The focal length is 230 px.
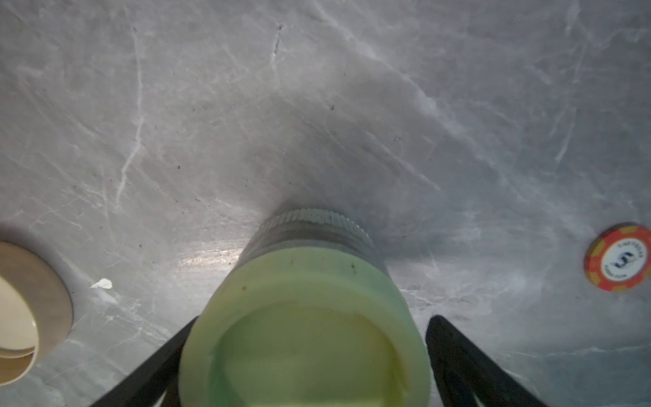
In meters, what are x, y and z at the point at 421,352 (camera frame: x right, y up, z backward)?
(0.030, -0.041, -0.066)

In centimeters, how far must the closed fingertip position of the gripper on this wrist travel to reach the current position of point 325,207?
6.0

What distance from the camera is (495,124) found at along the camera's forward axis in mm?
124

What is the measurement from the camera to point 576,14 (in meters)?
0.113

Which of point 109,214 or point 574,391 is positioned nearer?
point 109,214

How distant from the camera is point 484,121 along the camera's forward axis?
12.3cm

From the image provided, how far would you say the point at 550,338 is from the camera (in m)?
0.154

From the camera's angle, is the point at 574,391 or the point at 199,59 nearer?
the point at 199,59

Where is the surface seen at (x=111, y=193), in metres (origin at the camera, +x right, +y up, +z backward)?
(-0.119, 0.003, -0.131)

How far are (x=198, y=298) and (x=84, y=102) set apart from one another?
0.120m

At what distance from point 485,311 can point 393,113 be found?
0.133 m

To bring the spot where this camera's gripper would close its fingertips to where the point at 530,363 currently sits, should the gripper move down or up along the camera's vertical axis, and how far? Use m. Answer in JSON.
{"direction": "down", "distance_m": 0.056}

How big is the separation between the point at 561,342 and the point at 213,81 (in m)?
0.267

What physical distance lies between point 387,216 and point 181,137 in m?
0.123

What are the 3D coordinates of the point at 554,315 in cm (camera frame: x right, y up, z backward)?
(15.6, -7.2, -15.0)

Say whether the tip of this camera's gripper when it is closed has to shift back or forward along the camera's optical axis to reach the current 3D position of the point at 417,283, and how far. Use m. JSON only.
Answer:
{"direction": "forward", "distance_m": 0.049}

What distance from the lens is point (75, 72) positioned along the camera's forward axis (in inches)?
4.61

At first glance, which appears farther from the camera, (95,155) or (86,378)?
(86,378)

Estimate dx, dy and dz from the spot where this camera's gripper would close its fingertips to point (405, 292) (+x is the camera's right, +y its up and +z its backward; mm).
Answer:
(54, -5, -50)

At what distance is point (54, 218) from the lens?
0.134 metres

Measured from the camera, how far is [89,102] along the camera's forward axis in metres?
0.120

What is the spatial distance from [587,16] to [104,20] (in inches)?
9.42

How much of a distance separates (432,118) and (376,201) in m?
0.051

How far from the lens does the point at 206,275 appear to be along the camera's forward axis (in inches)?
5.59

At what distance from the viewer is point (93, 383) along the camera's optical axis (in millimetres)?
160
